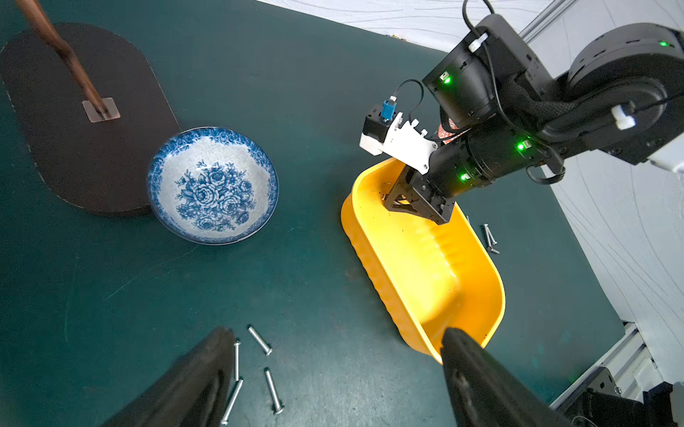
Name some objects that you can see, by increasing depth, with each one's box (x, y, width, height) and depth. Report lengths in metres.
- blue floral bowl: [147, 127, 132, 118]; 0.270 m
- yellow plastic bin: [341, 159, 164, 205]; 0.364 m

